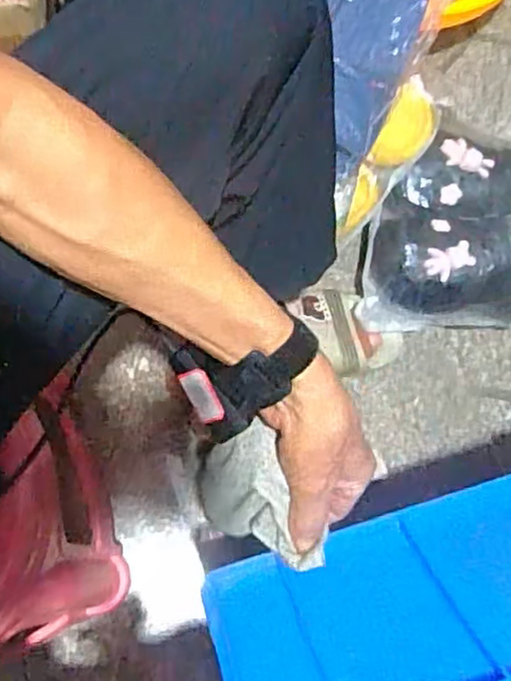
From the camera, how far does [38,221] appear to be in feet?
1.040

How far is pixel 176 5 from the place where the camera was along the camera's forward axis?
35.9 centimetres

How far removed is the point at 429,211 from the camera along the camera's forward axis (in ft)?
2.493

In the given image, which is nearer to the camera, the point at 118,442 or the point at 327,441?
the point at 327,441

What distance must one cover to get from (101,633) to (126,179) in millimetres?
577

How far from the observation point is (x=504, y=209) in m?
0.780

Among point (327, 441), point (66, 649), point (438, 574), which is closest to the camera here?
point (327, 441)

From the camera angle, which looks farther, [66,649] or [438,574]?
[66,649]

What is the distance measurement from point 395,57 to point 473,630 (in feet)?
1.672

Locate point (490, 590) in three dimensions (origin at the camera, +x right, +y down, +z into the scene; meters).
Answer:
(0.155, 0.168, 0.449)

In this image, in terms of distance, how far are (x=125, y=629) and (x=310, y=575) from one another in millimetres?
351

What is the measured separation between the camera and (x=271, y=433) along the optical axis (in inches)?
17.95

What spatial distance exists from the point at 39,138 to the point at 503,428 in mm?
688

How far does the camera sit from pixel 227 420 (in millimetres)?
428

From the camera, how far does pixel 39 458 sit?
20.62 inches

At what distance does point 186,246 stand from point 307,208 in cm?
24.6

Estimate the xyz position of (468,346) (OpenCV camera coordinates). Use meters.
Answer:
(0.262, 0.008, 0.835)

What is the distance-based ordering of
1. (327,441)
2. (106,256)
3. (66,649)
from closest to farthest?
(106,256), (327,441), (66,649)

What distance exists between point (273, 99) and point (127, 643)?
60.4 cm

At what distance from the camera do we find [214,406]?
1.415ft

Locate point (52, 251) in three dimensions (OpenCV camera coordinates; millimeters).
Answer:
(-108, -46, 335)

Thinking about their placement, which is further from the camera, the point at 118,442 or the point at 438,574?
the point at 118,442

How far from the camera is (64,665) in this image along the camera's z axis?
0.701 metres
